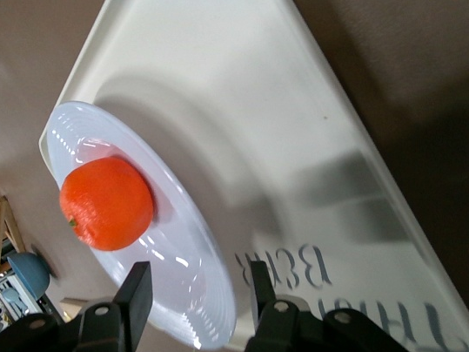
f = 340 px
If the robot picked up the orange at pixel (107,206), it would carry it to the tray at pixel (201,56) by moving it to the right in the frame.
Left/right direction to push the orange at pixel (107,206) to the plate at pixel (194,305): right.
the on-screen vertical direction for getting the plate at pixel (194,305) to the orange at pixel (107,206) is up
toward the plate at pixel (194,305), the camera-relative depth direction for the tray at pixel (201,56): farther
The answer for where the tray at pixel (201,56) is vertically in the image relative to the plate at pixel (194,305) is up.
